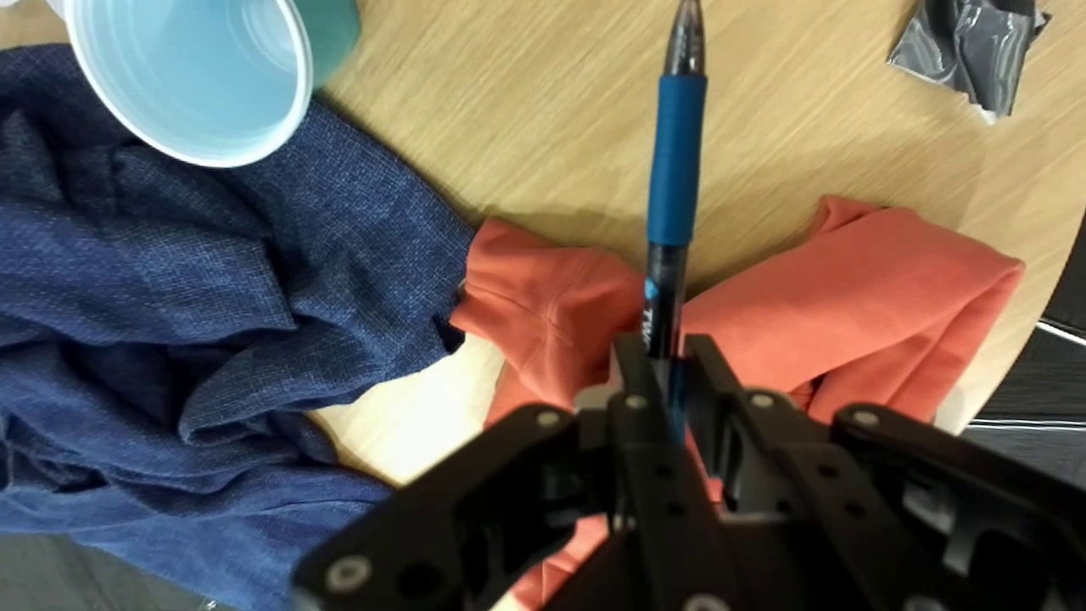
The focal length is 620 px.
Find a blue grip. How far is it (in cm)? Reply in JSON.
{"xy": [676, 158], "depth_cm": 14.8}
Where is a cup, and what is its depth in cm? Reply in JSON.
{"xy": [205, 69], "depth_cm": 30.3}
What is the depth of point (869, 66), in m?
0.353
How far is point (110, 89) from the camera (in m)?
0.260
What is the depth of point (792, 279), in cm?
37.2
